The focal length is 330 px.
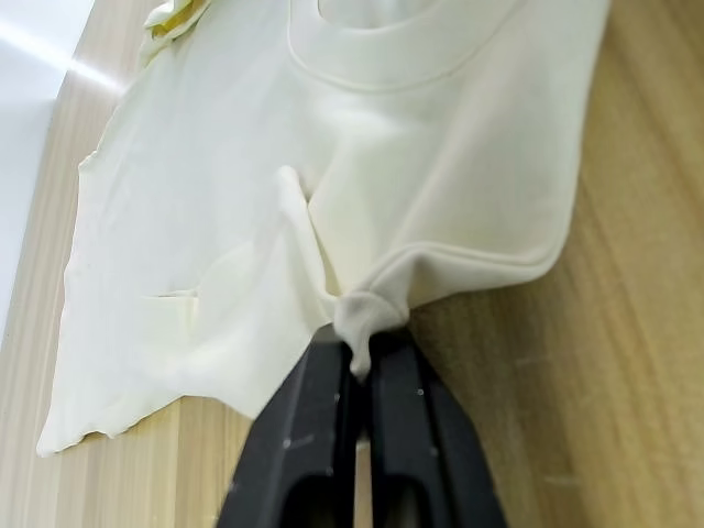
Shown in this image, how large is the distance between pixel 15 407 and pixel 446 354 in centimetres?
55.3

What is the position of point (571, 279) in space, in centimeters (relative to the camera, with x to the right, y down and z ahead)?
(5.3, -0.1, 8.3)

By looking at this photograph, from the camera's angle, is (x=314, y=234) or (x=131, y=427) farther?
(x=131, y=427)

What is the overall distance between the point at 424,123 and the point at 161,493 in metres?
0.222

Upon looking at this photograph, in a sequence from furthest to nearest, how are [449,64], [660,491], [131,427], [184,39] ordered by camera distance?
[184,39]
[131,427]
[449,64]
[660,491]

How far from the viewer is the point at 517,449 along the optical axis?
85 millimetres

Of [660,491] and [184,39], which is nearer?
[660,491]

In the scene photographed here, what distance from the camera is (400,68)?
10.9 cm

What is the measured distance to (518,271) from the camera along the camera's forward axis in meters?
0.076

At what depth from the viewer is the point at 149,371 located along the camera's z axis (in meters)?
0.173

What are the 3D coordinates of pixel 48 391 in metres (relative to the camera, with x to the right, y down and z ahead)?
(-0.313, 0.109, 0.335)

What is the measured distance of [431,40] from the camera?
0.104 metres

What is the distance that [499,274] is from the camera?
76mm

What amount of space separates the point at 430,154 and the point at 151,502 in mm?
228

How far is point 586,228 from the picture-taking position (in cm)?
8.3

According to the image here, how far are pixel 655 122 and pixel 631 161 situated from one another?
0.44 inches

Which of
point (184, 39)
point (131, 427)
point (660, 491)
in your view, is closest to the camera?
point (660, 491)

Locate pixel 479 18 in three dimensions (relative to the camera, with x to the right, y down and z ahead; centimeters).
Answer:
(3.5, -7.7, 9.7)

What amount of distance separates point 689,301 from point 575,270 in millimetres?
22

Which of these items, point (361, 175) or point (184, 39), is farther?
point (184, 39)

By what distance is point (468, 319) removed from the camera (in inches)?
3.31

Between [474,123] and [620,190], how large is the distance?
0.041 meters

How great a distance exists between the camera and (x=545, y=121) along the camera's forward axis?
84 millimetres
